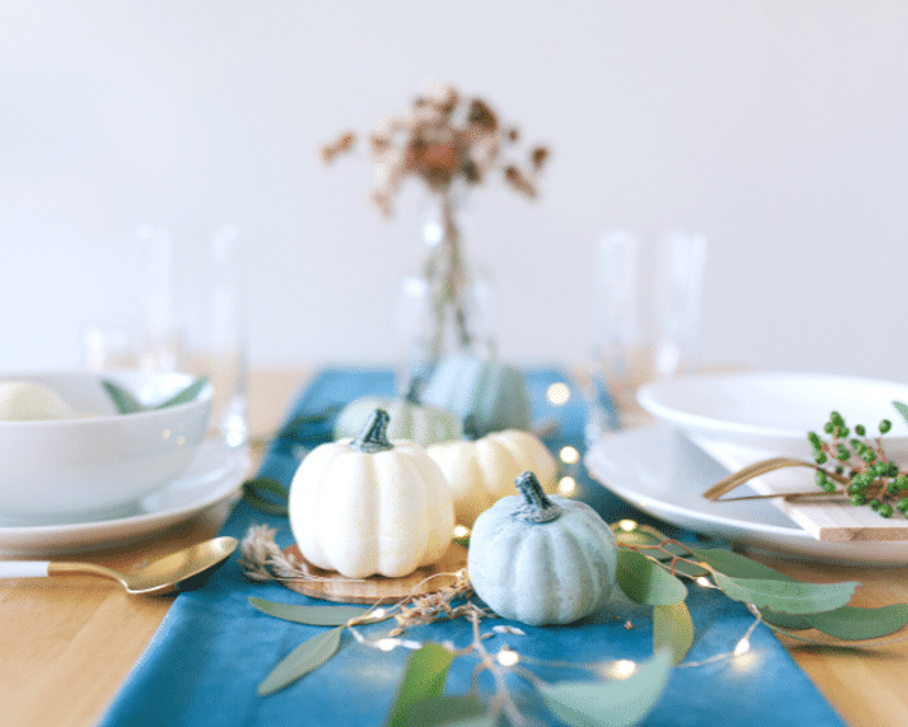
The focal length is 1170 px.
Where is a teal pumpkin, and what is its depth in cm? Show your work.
Location: (542, 558)
Edge pixels: (472, 532), (615, 583)
Size in pixels = sqrt((615 - 472)**2 + (583 - 532)**2) = 152 px
Actual size ~ 6.9 cm
Distance from the camera = focal length * actual size / size in pixels = 1170 * 6.9 / 152 = 53.1 cm
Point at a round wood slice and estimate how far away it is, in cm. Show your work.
Location: (376, 582)
Edge pixels: (285, 585), (465, 567)
Size in pixels = sqrt((465 - 285)**2 + (585 - 567)**2) = 181 px
Actual size ~ 8.8 cm
Distance from the camera = focal length * actual size / size in pixels = 1170 * 8.8 / 181 = 56.9 cm
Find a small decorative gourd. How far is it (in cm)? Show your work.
Location: (371, 505)
Edge pixels: (289, 494), (453, 517)
Size in pixels = sqrt((453 - 289)**2 + (517 - 494)**2) = 166 px
Actual size ~ 8.2 cm
Distance from the camera = focal length * actual size / size in pixels = 1170 * 8.2 / 166 = 57.8 cm
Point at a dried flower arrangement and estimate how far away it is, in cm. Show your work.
Location: (445, 165)
Edge pixels: (439, 84), (463, 347)
Size in pixels = sqrt((463 - 439)**2 + (347 - 84)**2) = 264 px
Actual size ~ 20.8 cm
Distance from the camera = focal length * actual size / size in pixels = 1170 * 20.8 / 264 = 92.2 cm
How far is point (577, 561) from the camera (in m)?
0.530
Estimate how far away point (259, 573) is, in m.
0.586
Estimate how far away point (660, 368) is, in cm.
94.5
